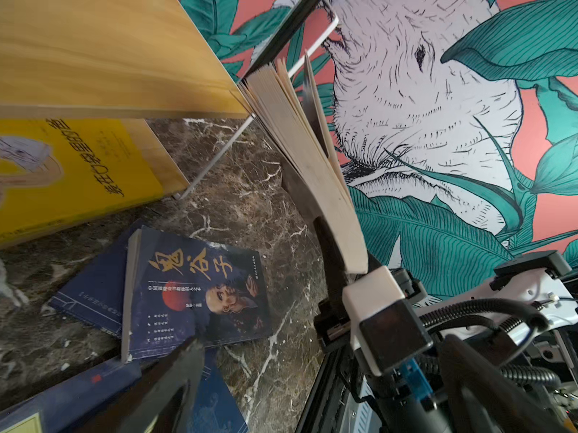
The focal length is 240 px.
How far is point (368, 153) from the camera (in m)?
0.766
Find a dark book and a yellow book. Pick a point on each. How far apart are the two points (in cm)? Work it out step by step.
Dark book: at (195, 286), depth ≈ 34.8 cm
Yellow book: at (65, 172), depth ≈ 27.4 cm
Difference in the image plane ≈ 18.0 cm
Depth difference = 34.8 - 27.4 = 7.4 cm
Straight-line distance = √(difference in the image plane² + depth difference²) = √(18.0² + 7.4²) = 19.5 cm
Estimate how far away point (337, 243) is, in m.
0.147
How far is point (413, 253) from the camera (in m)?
0.801
